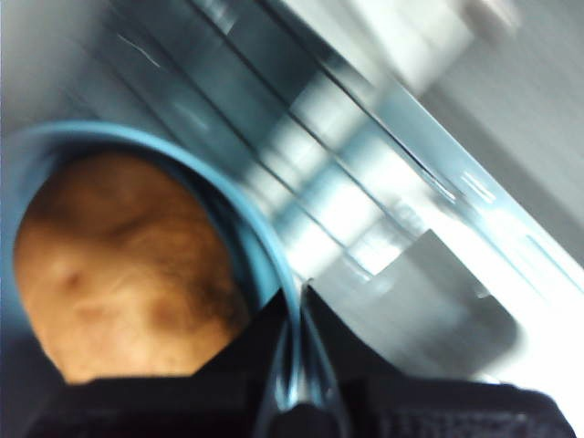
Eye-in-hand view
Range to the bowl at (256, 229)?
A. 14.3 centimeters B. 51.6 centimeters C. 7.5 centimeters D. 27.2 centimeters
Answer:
A. 14.3 centimeters
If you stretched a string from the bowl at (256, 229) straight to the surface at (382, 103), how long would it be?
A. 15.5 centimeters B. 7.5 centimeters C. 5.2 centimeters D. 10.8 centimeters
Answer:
D. 10.8 centimeters
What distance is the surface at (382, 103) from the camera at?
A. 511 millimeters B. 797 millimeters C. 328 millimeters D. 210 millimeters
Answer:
D. 210 millimeters
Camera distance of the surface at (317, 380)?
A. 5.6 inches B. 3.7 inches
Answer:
B. 3.7 inches
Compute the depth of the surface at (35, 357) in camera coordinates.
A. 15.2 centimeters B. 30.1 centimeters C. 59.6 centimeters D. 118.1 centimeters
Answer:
A. 15.2 centimeters
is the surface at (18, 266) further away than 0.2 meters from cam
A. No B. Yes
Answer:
A. No
